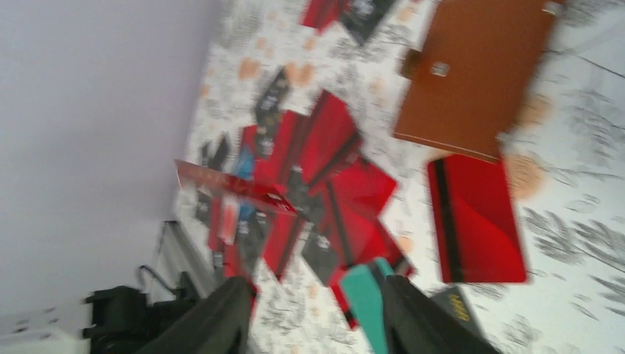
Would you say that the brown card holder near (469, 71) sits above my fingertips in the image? Yes
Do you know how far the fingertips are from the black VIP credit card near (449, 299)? About 14.5 cm
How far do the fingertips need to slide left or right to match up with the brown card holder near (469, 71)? Right: 9.3 cm
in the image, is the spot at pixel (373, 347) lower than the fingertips Yes
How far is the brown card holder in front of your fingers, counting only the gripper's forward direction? About 14.1 cm
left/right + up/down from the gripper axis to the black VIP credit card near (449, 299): Right: 8.4 cm / down: 8.6 cm
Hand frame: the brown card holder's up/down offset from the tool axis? Up: 4.8 cm
